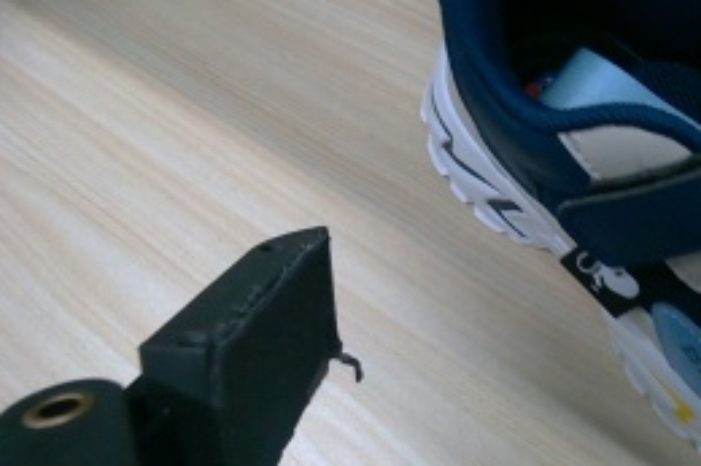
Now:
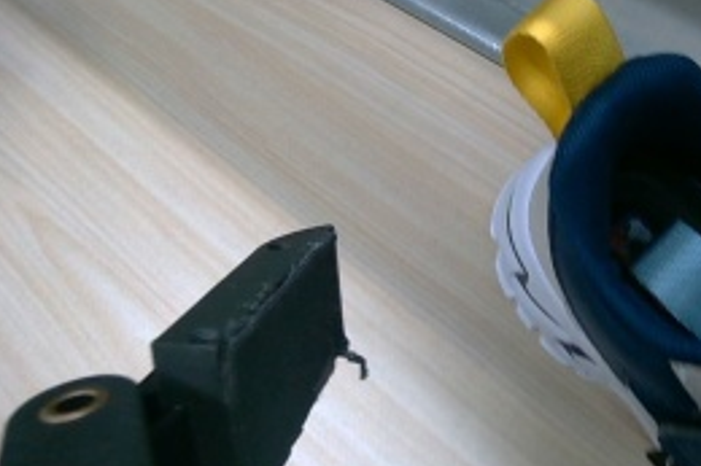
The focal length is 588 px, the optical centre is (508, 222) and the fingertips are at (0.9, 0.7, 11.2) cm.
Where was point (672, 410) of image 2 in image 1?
[571, 191]
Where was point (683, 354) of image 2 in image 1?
[569, 123]
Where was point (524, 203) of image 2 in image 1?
[441, 74]
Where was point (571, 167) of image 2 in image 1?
out of view
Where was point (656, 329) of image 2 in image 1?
[544, 111]
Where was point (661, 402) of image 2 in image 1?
[562, 189]
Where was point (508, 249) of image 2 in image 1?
[436, 124]
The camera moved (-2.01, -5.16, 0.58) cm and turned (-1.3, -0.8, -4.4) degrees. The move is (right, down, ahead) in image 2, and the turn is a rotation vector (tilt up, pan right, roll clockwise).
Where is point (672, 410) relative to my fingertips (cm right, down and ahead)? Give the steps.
In image 1: (571, 191)
Lens distortion: small
Corrected for the turn = (571, 191) rotated by (1.3, 0.8, 4.4) degrees = (582, 183)
Shift in y = 183 - 410 = -227 px
Pixels from centre = 183 - 222 = -39 px
Depth = (focal length * move down - pixels from centre * move ahead) / shift = (588 * (-5.16) - (-39) * 0.58) / (-227) = (-3034.08 - (-22.62)) / (-227) = -3011.46 / (-227) = 13.3 cm
Right of the camera = (x - centre x) * depth / focal length = (672 - 508) * 13.3 / 588 = 3.7 cm
Down from the camera = (y - centre y) * depth / focal length = (410 - 222) * 13.3 / 588 = 4.3 cm
From the fingertips = (right, down, depth) - fingertips = (3.7, 4.3, 13.3) - (0.9, 0.7, 11.2) = (2.8, 3.6, 2.1) cm
Between the fingers? no
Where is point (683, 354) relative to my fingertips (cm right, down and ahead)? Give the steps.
In image 1: (569, 123)
Lens distortion: small
Corrected for the turn = (569, 123) rotated by (1.3, 0.8, 4.4) degrees = (586, 114)
Shift in y = 114 - 354 = -240 px
Pixels from centre = 114 - 222 = -108 px
Depth = (focal length * move down - pixels from centre * move ahead) / shift = (588 * (-5.16) - (-108) * 0.58) / (-240) = (-3034.08 - (-62.64)) / (-240) = -2971.44 / (-240) = 12.4 cm
Right of the camera = (x - centre x) * depth / focal length = (683 - 508) * 12.4 / 588 = 3.7 cm
Down from the camera = (y - centre y) * depth / focal length = (354 - 222) * 12.4 / 588 = 2.8 cm
From the fingertips = (right, down, depth) - fingertips = (3.7, 2.8, 12.4) - (0.9, 0.7, 11.2) = (2.8, 2.1, 1.2) cm
Between the fingers? no
